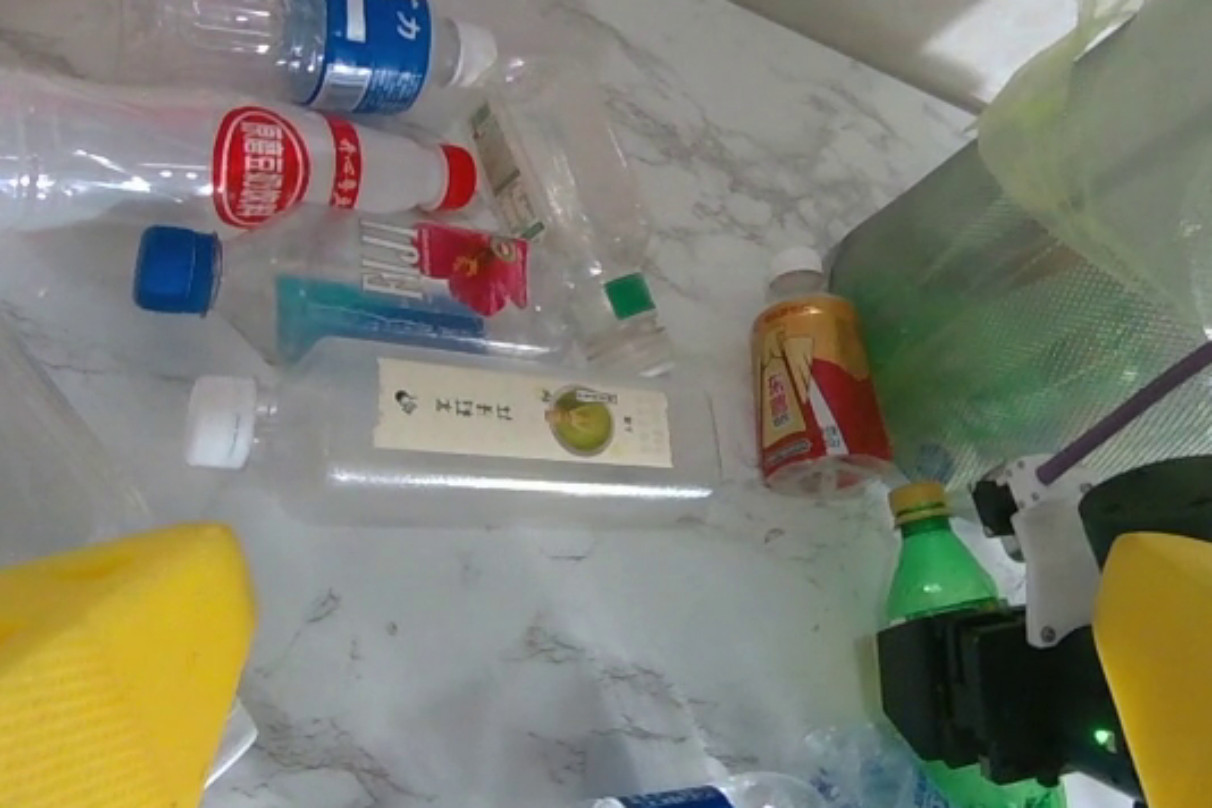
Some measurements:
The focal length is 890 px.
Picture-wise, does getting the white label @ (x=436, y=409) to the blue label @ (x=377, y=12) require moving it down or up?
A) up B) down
A
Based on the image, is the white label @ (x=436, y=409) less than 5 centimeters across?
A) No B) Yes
B
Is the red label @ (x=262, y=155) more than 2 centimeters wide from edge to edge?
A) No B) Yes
B
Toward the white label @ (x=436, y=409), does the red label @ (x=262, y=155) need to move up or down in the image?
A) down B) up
A
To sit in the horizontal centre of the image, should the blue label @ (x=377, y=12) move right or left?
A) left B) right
B
